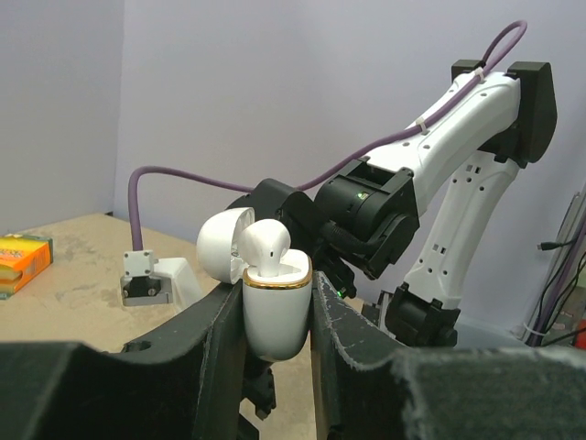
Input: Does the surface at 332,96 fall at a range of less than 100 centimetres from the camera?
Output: yes
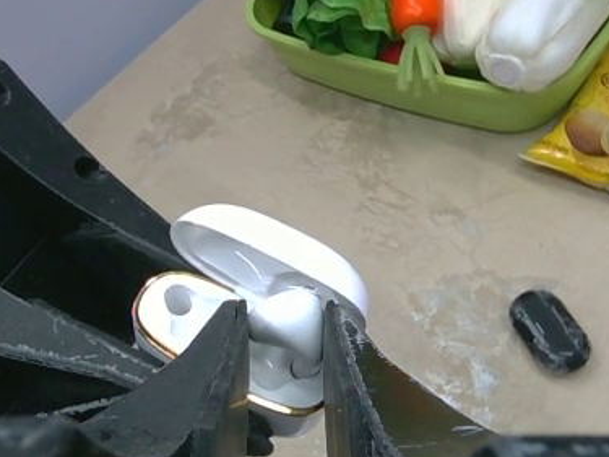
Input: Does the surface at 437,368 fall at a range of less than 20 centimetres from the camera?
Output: no
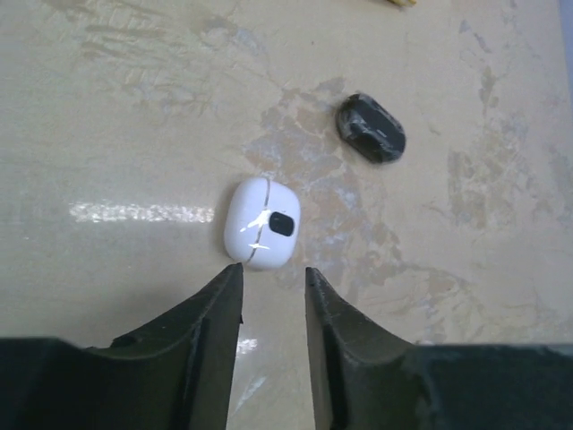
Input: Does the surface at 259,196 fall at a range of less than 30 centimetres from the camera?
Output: yes
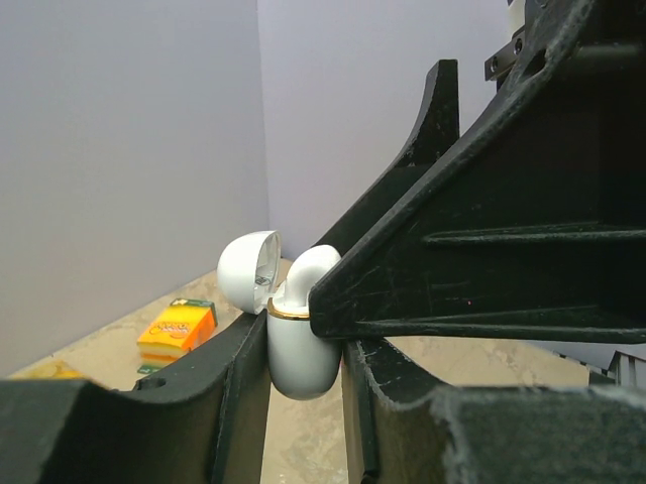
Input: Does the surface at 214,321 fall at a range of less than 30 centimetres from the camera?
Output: no
